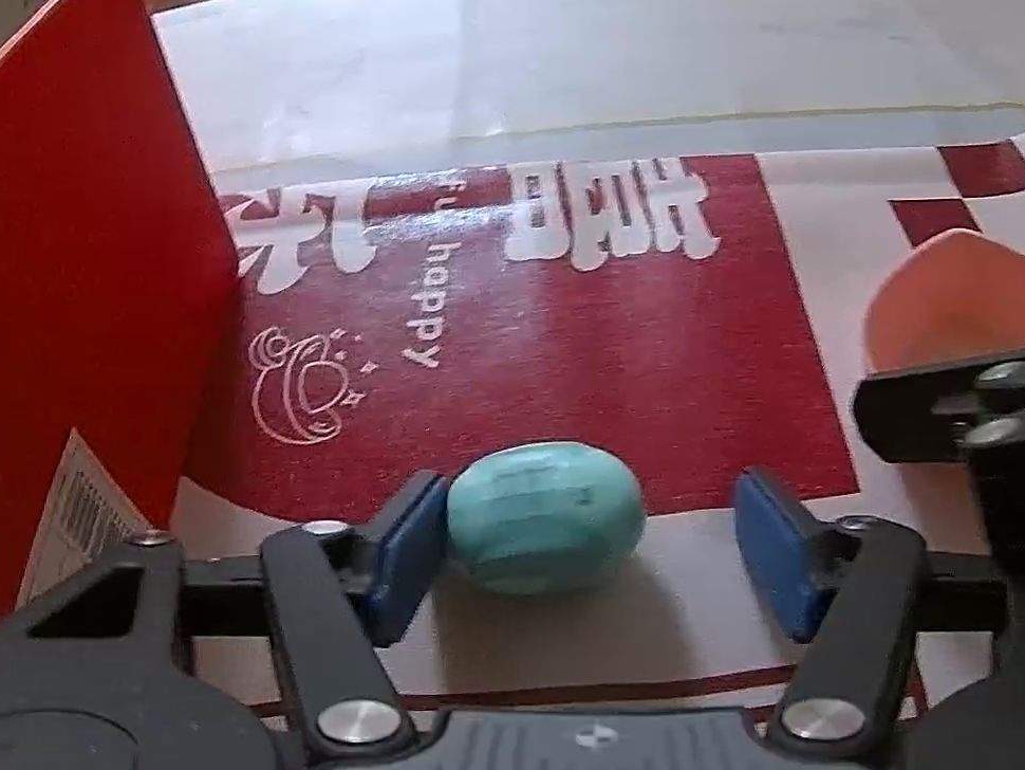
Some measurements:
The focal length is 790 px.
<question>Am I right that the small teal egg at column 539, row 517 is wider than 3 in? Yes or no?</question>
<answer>no</answer>
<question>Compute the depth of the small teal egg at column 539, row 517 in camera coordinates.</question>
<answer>5.6 in</answer>
